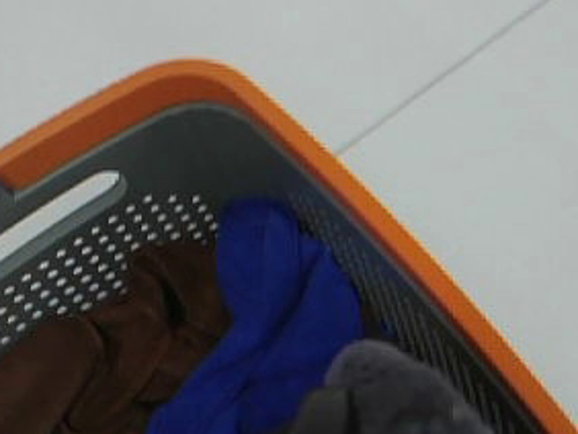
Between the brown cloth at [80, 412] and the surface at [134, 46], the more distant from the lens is the surface at [134, 46].
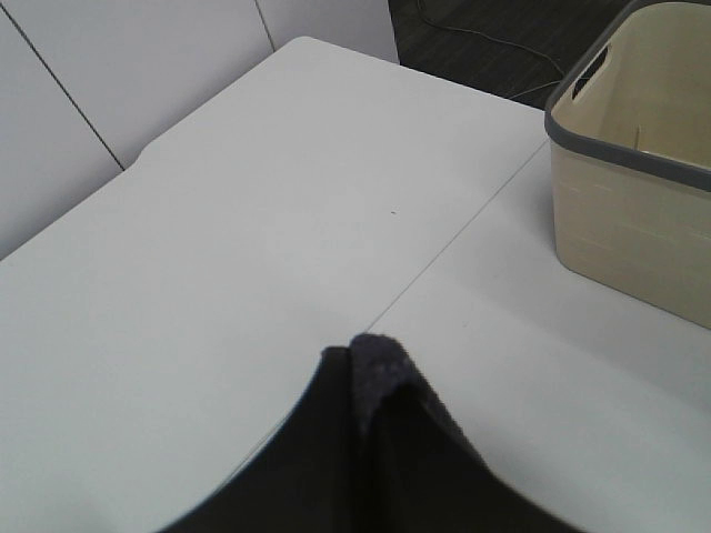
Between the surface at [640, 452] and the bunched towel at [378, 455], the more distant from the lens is the surface at [640, 452].
